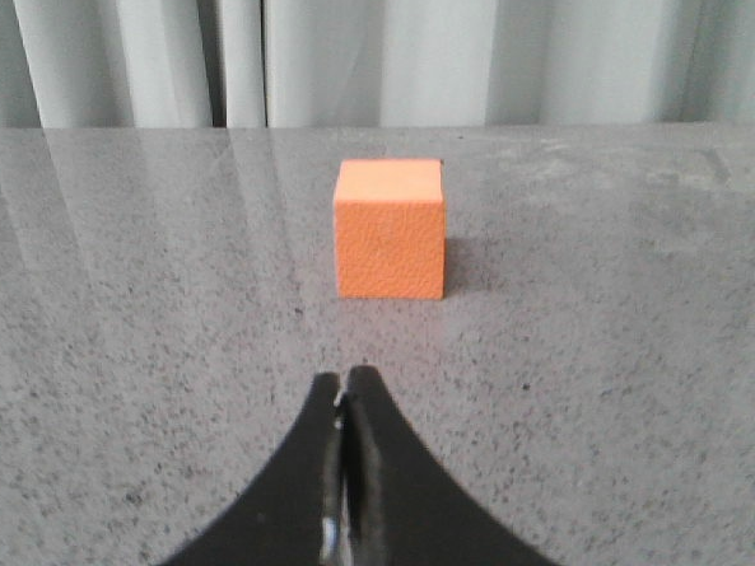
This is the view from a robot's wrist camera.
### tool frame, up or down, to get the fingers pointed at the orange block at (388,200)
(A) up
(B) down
(B) down

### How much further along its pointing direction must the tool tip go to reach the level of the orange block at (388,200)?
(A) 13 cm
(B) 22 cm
(B) 22 cm

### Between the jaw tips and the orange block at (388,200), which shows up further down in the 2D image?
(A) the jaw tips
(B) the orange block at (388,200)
(A) the jaw tips

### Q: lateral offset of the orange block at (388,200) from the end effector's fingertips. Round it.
2 cm right

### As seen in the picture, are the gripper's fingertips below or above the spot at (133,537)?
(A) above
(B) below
(A) above

